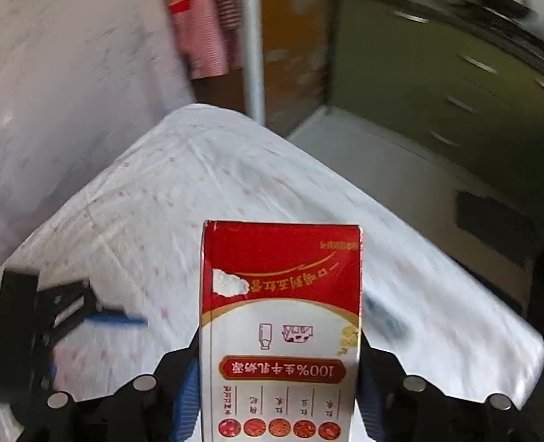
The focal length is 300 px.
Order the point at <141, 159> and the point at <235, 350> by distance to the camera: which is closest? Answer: point at <235, 350>
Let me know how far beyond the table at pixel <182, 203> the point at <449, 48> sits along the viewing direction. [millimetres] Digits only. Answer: 570
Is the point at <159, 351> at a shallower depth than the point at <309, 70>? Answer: yes
